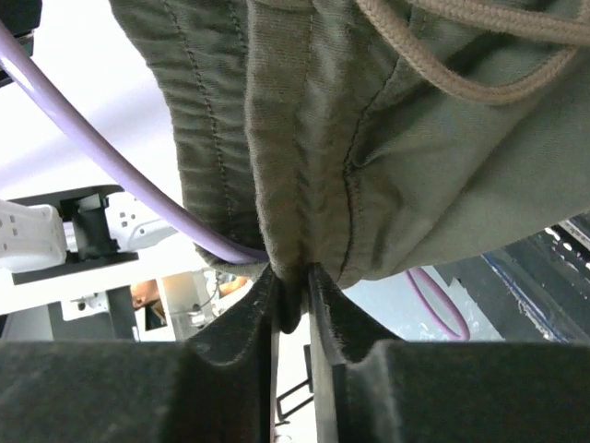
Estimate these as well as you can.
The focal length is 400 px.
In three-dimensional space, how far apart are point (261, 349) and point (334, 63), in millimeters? A straight line from point (261, 349) to point (334, 63) would be 71 mm long.
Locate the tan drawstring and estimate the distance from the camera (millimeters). (499, 94), 109 mm
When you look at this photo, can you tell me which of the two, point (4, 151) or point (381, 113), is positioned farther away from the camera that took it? Ranking point (4, 151) and point (381, 113) by depth, the farther comes out as point (4, 151).
